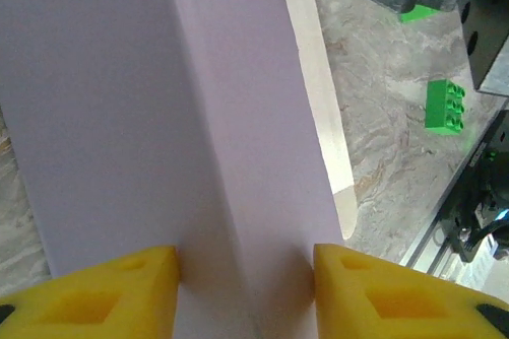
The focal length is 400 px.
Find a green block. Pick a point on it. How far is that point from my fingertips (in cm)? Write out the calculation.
Where the fingertips would meet: pixel (241, 267), depth ≈ 9.3 cm
Green block: pixel (444, 107), depth ≈ 37.9 cm
Forward = object depth − fingertip depth = 37.9 − 9.3 = 28.6 cm
Right of the fingertips ≈ 19.8 cm
Down from the fingertips ≈ -4.5 cm
Total distance = √(forward² + right² + down²) = √(28.6² + 19.8² + (-4.5)²) = 35.1 cm
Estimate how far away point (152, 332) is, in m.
0.072
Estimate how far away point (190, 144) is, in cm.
7.8
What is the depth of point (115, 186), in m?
0.105
